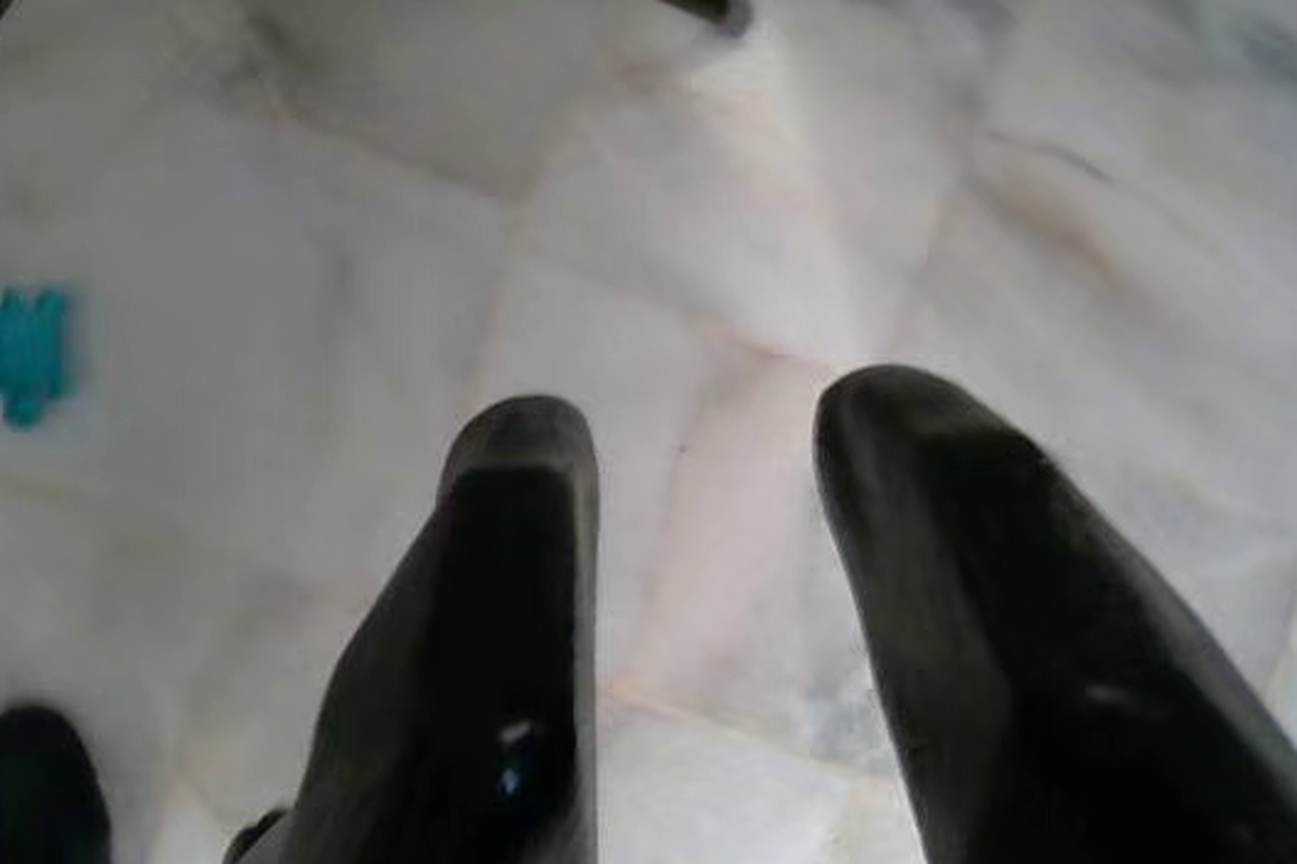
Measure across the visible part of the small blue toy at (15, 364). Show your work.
Real size ≈ 9.0 cm
Edges: (11, 291), (19, 428)
Size in the image = √((19 - 11)² + (428 - 291)²) = 137 px
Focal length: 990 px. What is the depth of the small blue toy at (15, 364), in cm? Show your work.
Distance from the camera = focal length × real size / size in the image = 990 × 9.0 / 137 = 65.0 cm
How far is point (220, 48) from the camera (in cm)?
69.7
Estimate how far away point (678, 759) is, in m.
0.647
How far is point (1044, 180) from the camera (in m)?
0.726
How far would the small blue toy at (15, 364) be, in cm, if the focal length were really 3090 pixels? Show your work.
Distance from the camera = focal length × real size / size in the image = 3090 × 9.0 / 137 = 203.0 cm
